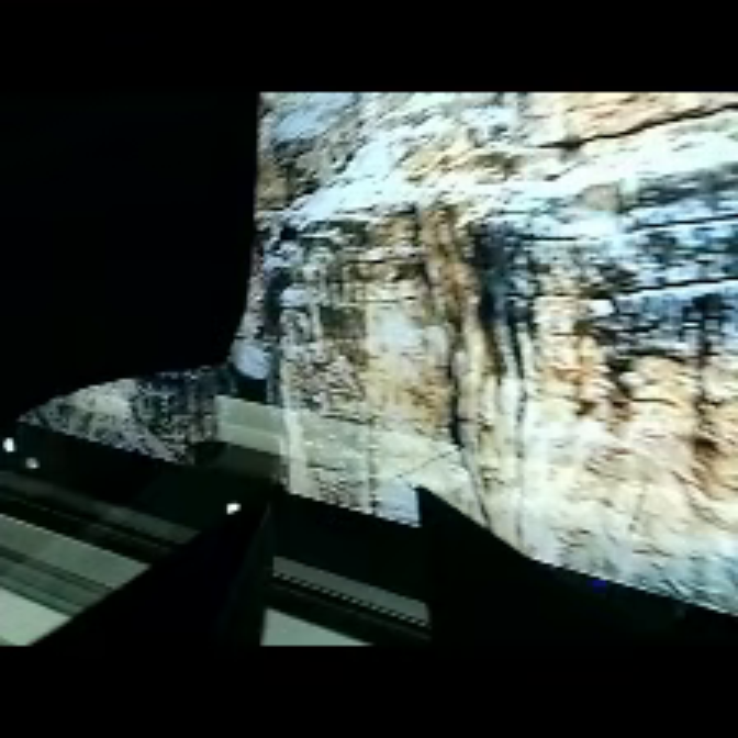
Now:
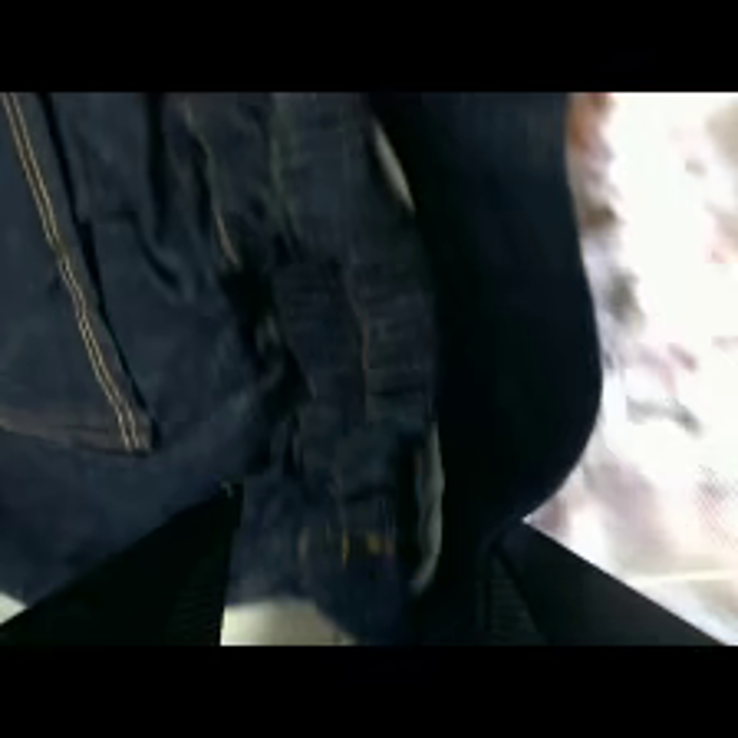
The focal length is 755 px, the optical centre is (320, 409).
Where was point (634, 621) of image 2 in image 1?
on the gripper
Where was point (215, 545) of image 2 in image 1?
on the gripper
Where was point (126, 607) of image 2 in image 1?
on the gripper
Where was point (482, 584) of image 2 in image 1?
on the gripper
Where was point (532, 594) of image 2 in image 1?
on the gripper
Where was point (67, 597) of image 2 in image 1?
on the gripper
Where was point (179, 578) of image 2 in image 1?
on the gripper
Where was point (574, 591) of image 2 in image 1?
on the gripper
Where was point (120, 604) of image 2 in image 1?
on the gripper
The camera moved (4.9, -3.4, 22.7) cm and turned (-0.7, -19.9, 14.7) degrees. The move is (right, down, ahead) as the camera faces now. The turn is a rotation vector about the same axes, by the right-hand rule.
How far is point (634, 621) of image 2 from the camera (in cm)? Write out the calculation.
Match in image 1: it moves with the camera, so can't triangulate
Estimated depth ≈ 10.5 cm
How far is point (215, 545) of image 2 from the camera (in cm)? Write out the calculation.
Match in image 1: it moves with the camera, so can't triangulate
Estimated depth ≈ 14.3 cm
